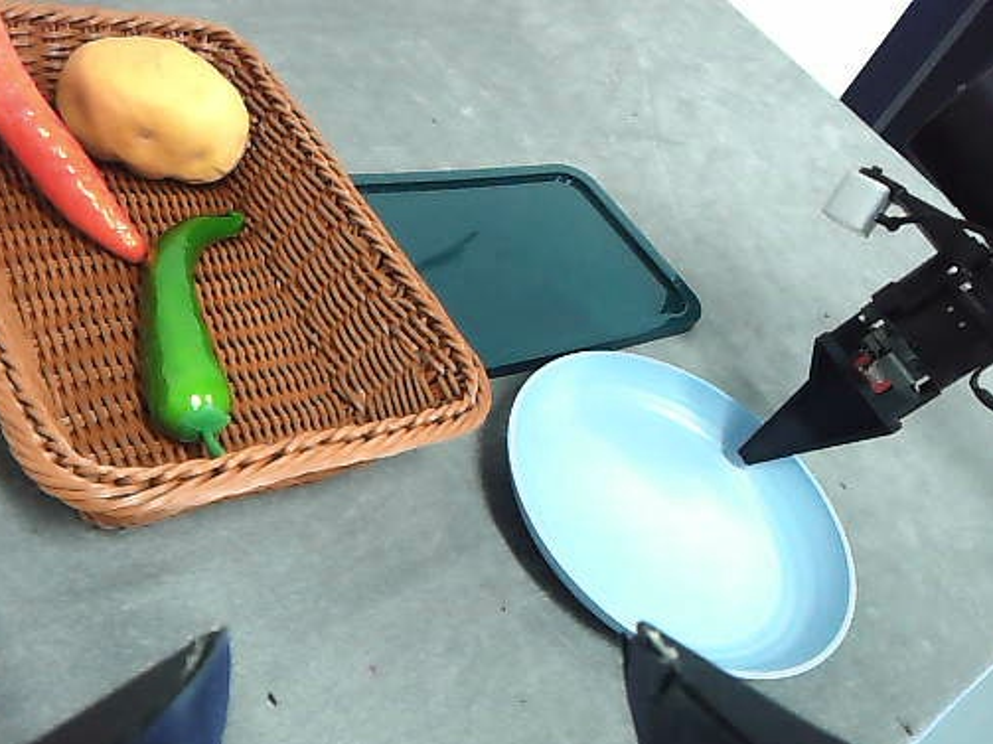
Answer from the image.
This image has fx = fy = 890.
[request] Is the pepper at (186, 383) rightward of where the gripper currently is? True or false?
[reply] False
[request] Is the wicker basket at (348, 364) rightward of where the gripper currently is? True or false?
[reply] False
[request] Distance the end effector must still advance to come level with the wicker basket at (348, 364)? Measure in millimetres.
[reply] About 303 millimetres
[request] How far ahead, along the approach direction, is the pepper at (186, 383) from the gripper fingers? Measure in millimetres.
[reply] About 230 millimetres
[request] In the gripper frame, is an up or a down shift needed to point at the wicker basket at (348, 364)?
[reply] Down
